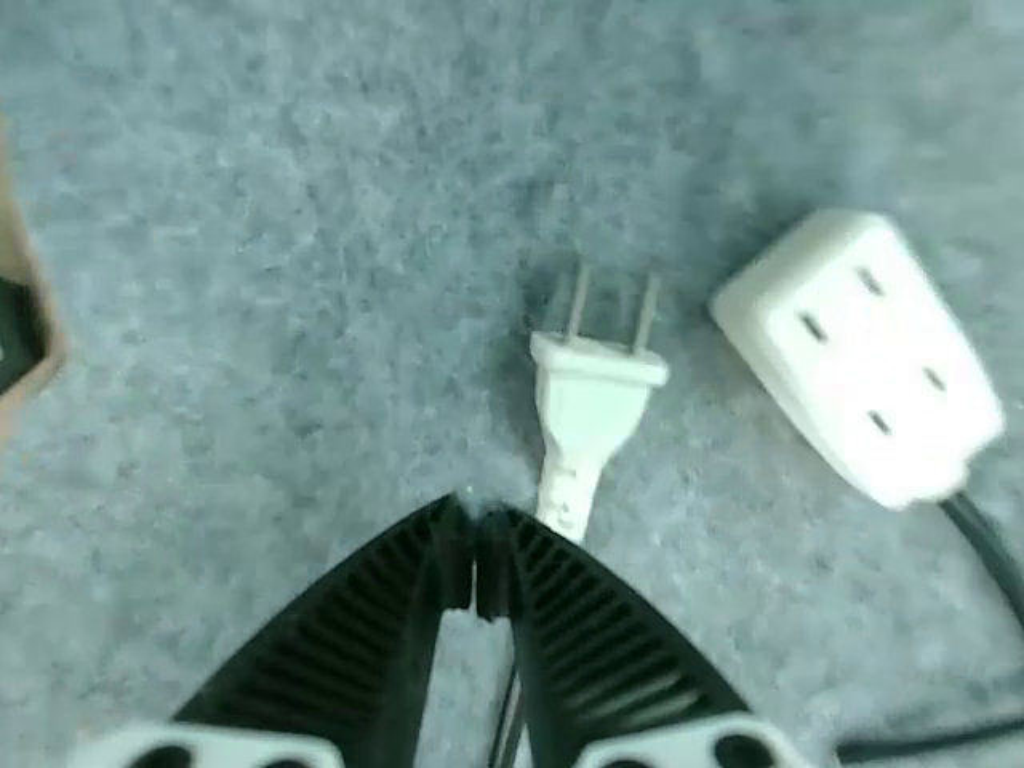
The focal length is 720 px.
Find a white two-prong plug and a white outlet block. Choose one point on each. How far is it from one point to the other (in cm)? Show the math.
White two-prong plug: pixel (592, 392), depth ~ 13.6 cm
White outlet block: pixel (856, 360), depth ~ 12.6 cm
Gap in the image plane ~ 4.5 cm
Depth gap = 13.6 - 12.6 = 1.0 cm
Straight-line distance = sqrt(gap in the image plane**2 + depth gap**2) = sqrt(4.5**2 + 1.0**2) = 4.6 cm
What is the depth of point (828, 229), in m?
0.133
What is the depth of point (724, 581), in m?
0.152
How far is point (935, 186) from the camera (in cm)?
14.1
